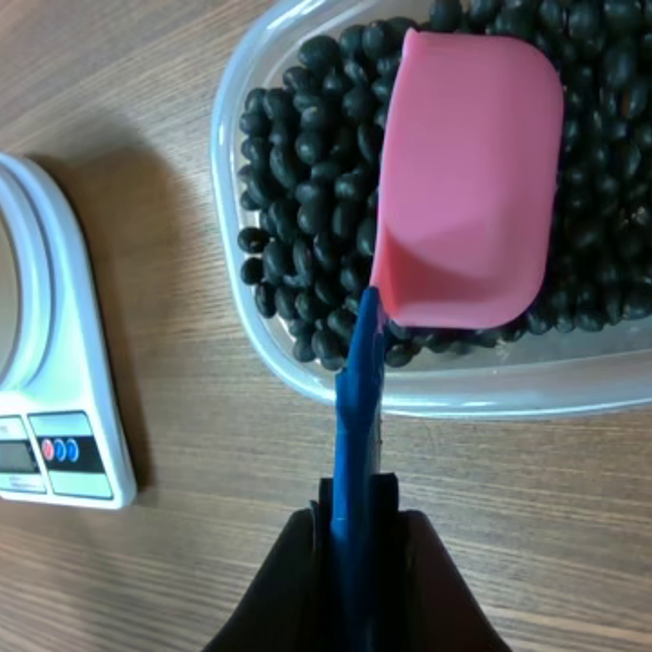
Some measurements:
If the white scale seen at 46,419 gets towed away from the middle of the image, which side goes last, right or left? Right
Where would the white scale seen at 46,419 land, bottom or top, once the image is given a quarter-turn counterclockwise? Bottom
